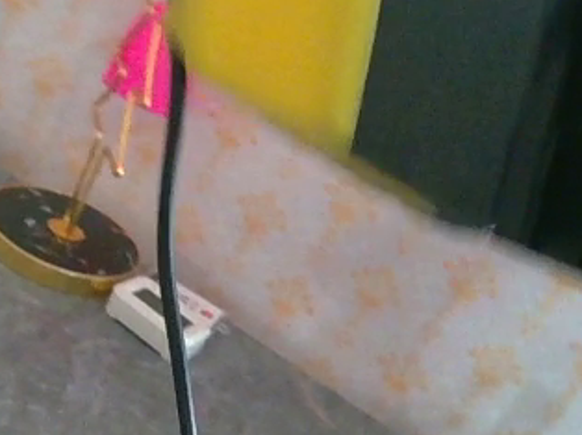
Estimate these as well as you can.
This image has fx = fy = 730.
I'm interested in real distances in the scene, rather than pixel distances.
The estimated distance from the spot at pixel (139, 184) to the spot at pixel (204, 369) is 254 millimetres.
The estimated distance from the spot at pixel (258, 211) to the spot at pixel (493, 380) is 294 millimetres.
The estimated distance from the spot at pixel (288, 15) to the spot at pixel (534, 413) is 684 millimetres.
The spot at pixel (534, 413) has a depth from the camera of 720 millimetres.
The range from the camera to the spot at pixel (139, 184) is 803 millimetres.
